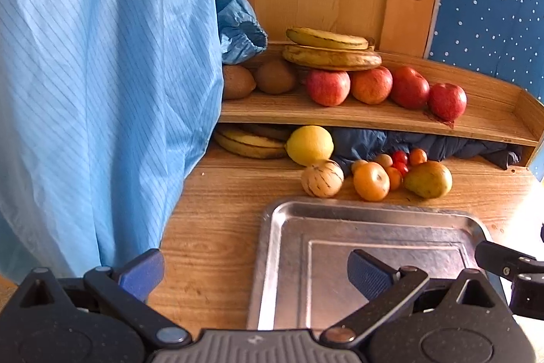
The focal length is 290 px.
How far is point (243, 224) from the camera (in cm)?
32.5
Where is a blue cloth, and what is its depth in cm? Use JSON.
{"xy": [82, 64], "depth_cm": 16.0}
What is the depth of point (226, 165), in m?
0.399
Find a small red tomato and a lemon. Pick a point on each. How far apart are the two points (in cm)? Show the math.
Small red tomato: at (400, 157), depth ~ 39.6 cm
Lemon: at (310, 143), depth ~ 37.2 cm
Offset across the image ~ 14.9 cm
Depth offset = 39.6 - 37.2 = 2.4 cm
Straight-line distance = sqrt(offset across the image**2 + depth offset**2) = sqrt(14.9**2 + 2.4**2) = 15.1 cm
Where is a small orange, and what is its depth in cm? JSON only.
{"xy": [372, 183], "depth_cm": 33.2}
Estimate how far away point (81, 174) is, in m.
0.182
